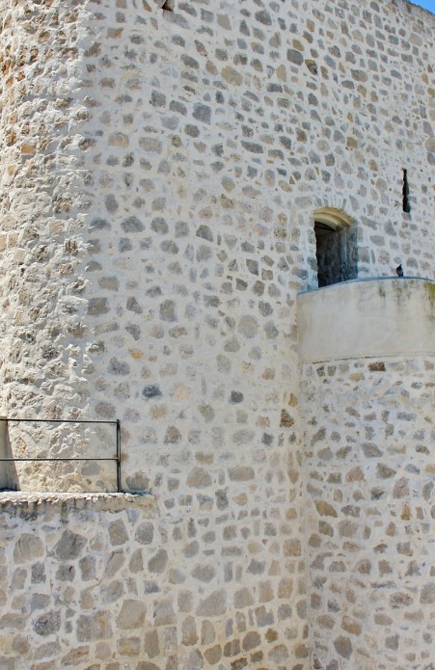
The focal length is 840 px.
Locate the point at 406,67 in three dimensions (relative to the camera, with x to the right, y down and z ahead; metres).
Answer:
(2.16, -3.07, 9.49)

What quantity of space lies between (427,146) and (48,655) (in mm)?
6833

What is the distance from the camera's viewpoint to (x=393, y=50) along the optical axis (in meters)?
9.37

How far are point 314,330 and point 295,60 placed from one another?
2.77 meters

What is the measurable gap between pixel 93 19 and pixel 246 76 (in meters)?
1.58

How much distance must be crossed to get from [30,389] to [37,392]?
0.09 metres

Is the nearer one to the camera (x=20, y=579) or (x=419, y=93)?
(x=20, y=579)

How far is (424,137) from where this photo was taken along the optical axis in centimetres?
965

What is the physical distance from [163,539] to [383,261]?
13.0 ft

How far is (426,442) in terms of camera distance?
282 inches

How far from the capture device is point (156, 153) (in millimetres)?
7018

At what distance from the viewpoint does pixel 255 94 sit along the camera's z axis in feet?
25.7

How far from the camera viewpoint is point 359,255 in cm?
864

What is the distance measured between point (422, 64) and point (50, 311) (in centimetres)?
563

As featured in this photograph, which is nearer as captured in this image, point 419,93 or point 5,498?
point 5,498

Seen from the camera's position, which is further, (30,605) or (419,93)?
(419,93)

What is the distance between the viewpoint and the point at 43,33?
7102mm

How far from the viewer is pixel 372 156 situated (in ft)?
29.4

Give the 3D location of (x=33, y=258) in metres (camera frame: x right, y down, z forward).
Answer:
(-1.53, -0.63, 6.93)

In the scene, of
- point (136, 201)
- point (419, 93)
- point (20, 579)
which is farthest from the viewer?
point (419, 93)

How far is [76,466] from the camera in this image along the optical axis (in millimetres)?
6468

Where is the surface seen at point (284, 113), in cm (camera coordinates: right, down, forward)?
(65, -216, 808)

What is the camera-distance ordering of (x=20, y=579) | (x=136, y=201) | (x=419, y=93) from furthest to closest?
(x=419, y=93)
(x=136, y=201)
(x=20, y=579)
